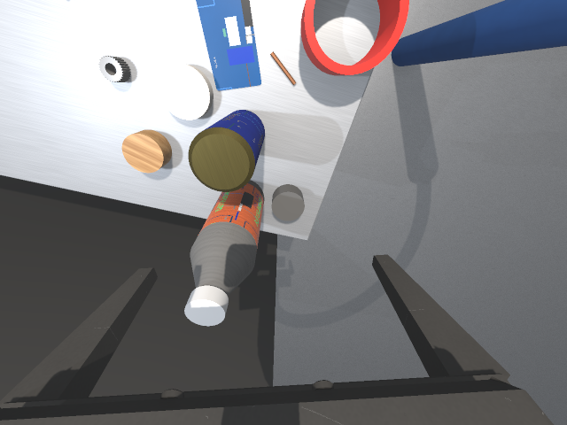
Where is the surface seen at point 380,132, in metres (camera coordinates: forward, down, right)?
(0.985, -0.337, 0.408)

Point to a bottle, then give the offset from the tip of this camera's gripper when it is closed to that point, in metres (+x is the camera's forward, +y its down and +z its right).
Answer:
[224, 252], offset (0.088, 0.009, -0.042)

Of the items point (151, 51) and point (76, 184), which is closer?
point (151, 51)

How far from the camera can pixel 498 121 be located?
3.172ft

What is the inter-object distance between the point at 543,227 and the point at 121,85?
1828mm

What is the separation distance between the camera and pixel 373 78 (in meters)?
0.888

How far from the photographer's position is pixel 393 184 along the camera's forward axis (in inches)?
43.35

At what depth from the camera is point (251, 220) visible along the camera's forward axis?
252 mm

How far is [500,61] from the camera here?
864mm

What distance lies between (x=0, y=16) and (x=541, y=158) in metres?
1.651

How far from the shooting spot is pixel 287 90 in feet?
0.914

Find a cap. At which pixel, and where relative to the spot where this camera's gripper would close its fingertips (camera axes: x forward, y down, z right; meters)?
(185, 91), offset (0.151, -0.162, -0.101)

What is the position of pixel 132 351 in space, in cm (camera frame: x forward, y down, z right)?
(43.0, 25.6, -27.7)

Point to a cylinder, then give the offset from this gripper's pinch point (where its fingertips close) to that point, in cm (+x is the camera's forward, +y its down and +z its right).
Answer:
(288, 203), offset (20.9, -3.9, 1.6)

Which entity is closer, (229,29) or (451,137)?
(229,29)

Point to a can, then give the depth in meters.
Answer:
[228,151], 0.180 meters

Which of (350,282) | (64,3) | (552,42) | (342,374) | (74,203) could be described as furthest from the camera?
(342,374)

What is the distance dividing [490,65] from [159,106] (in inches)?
45.91

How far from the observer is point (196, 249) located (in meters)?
0.211

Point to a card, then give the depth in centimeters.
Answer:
(230,42), 25.5 centimeters

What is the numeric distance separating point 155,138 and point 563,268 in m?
2.127

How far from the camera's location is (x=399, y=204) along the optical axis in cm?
115.4
